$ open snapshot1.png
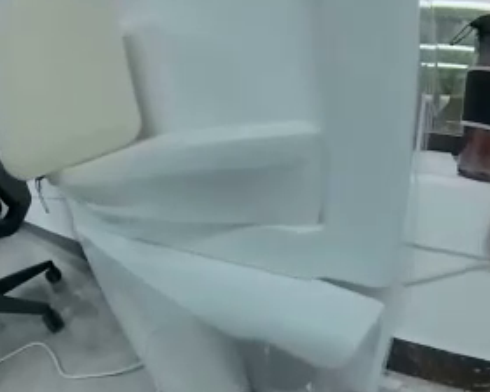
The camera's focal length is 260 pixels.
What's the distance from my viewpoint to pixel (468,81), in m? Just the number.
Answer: 0.317
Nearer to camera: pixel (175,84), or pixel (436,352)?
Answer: pixel (175,84)
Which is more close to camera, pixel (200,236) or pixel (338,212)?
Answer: pixel (338,212)
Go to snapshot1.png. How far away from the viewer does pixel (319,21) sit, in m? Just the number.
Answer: 0.079
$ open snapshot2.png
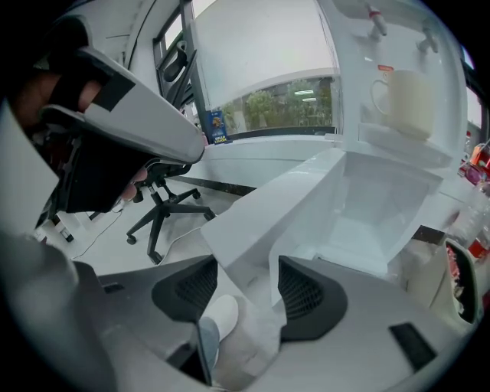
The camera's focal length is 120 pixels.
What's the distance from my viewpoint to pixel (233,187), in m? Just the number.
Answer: 0.907
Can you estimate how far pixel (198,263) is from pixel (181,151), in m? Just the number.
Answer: 0.078
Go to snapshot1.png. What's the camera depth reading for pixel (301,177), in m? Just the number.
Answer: 0.091
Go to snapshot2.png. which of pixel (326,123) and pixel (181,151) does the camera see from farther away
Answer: pixel (326,123)
